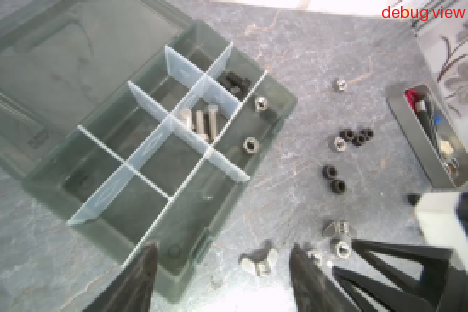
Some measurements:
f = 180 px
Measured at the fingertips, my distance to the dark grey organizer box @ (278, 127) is 199 millimeters.
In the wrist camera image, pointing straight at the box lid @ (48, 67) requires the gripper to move up.
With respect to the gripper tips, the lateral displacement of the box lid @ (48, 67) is 245 millimeters left.
